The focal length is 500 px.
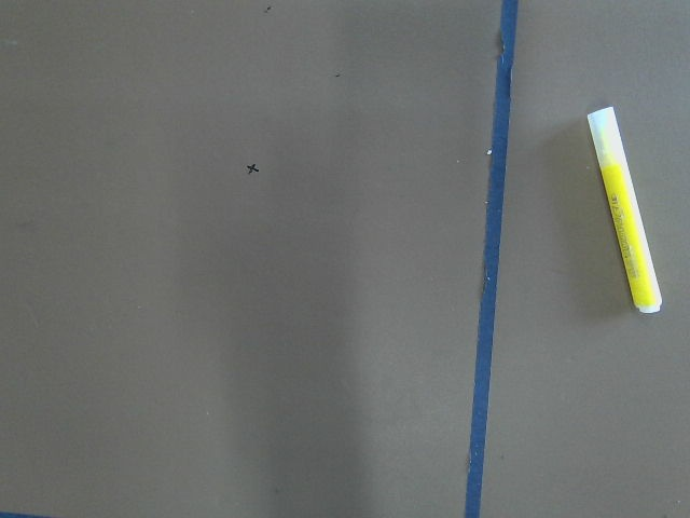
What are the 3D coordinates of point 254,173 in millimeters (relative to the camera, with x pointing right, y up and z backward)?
(-63, 58, -342)

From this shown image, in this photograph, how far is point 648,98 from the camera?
1.036ft

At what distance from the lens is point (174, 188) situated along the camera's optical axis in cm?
34.8

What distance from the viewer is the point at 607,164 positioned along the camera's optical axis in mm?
313

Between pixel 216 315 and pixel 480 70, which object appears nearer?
pixel 480 70

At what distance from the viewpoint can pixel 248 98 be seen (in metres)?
0.339

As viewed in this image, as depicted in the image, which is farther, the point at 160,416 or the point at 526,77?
the point at 160,416

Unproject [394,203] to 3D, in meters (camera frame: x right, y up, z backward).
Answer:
(0.032, 0.036, -0.335)

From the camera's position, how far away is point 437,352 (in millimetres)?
340

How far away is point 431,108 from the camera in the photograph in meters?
0.328

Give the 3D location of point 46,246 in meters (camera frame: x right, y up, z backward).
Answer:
(-0.216, 0.008, -0.359)

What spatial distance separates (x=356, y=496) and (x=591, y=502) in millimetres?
160

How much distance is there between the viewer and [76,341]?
0.363 meters

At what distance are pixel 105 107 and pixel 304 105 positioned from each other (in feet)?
0.462

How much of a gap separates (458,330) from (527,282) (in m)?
0.056

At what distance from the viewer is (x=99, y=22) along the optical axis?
0.344 m

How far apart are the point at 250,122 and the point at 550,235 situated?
0.214 m

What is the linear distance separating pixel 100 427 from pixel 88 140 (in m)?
0.208

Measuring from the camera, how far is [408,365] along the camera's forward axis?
13.49 inches

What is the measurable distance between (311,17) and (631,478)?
0.376 m
